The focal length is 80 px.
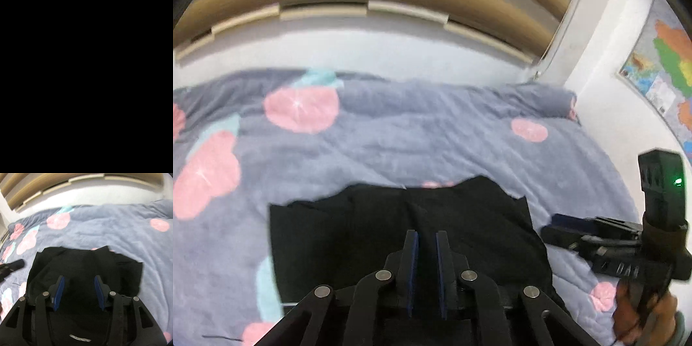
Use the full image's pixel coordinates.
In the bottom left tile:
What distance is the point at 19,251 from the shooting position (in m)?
0.47

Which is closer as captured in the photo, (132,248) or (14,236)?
(132,248)

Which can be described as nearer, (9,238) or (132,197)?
(132,197)

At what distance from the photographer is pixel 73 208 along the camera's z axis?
53.8cm

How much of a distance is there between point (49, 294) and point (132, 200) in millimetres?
717

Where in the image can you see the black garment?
(86, 263)

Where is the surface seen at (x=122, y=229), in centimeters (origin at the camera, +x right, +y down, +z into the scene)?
(19.1, -15.0, 37.4)

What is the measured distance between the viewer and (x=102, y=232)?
15.73 inches

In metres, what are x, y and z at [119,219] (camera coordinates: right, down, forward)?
(0.196, -0.225, 0.405)

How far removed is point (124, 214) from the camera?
1.327 feet

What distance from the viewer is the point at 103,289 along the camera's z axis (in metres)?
0.09

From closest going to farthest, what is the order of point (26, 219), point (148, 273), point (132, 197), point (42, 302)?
point (42, 302) < point (148, 273) < point (132, 197) < point (26, 219)

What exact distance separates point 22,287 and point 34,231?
45.6 centimetres

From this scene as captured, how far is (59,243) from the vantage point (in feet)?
1.37

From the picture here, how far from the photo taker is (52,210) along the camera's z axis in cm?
56.3

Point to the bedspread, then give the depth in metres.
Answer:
(106,229), 0.405 metres

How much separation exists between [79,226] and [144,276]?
42.5cm

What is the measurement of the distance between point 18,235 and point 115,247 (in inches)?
36.15

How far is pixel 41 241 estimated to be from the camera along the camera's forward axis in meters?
0.46
